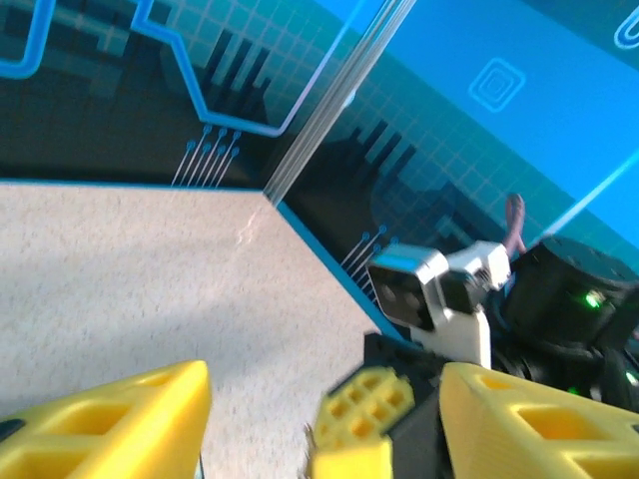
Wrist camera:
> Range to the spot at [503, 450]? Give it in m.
0.063 meters
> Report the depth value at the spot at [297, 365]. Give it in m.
0.576 meters
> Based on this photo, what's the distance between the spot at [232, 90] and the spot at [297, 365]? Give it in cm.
47.9 centimeters
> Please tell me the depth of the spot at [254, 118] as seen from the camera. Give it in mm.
771 millimeters
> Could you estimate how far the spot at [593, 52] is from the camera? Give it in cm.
60.6 centimeters
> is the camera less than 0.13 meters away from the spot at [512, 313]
nope
